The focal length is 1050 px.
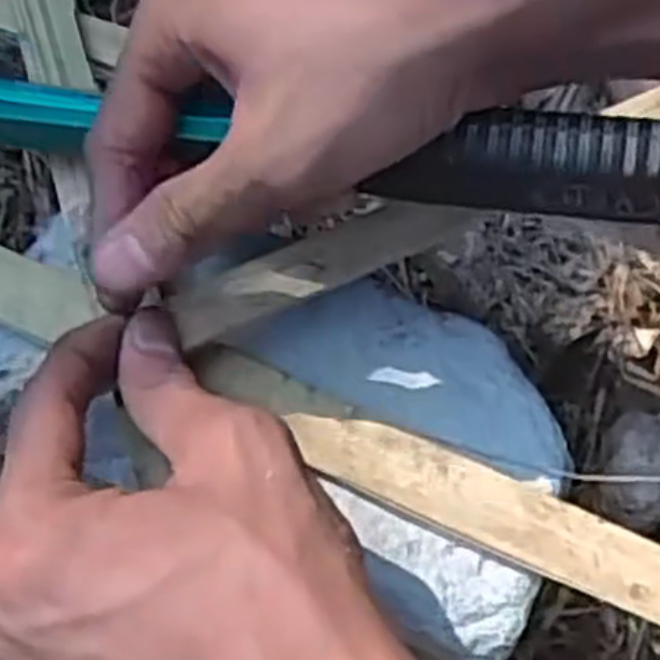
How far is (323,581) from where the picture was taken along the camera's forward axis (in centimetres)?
23.8

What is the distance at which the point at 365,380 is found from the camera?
0.342 metres

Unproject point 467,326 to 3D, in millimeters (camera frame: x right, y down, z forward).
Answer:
(46, -1, 353)

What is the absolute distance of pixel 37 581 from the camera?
0.232m

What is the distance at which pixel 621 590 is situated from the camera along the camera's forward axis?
12.34 inches

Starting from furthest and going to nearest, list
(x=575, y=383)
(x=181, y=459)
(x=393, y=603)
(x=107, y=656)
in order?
(x=575, y=383) > (x=393, y=603) > (x=181, y=459) > (x=107, y=656)

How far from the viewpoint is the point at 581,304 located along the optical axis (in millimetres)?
450

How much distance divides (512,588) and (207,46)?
0.180 metres

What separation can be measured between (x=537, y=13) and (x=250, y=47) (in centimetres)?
7.0

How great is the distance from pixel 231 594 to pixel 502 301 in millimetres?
246

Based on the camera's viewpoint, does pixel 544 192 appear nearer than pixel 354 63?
No

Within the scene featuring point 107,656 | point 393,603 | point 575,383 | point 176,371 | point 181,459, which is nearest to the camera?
point 107,656

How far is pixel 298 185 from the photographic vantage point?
25.7 centimetres

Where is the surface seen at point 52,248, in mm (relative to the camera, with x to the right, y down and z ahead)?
(-93, -27, 353)

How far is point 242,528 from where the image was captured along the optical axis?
23.7 cm

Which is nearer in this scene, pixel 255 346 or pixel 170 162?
pixel 170 162

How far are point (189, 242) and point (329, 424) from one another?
7.9 cm

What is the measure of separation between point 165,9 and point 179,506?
12.7cm

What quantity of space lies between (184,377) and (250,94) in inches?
3.13

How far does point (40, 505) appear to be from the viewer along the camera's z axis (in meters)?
0.241

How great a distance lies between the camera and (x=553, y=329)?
447 millimetres

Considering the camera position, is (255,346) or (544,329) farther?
(544,329)

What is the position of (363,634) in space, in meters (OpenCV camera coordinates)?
(0.007, 0.066, 0.234)
